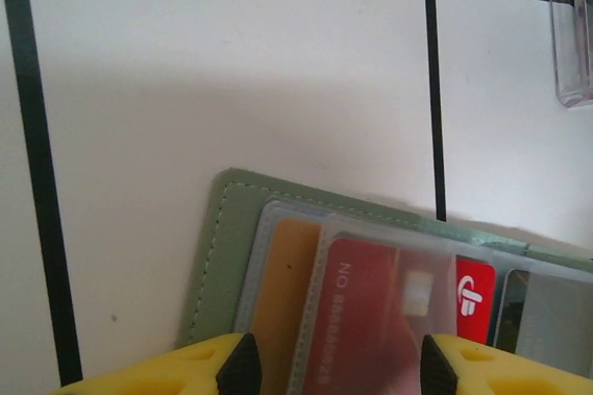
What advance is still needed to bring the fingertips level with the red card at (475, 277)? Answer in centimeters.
roughly 2.5 centimeters

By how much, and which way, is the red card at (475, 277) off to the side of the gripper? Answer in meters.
right: 0.039 meters

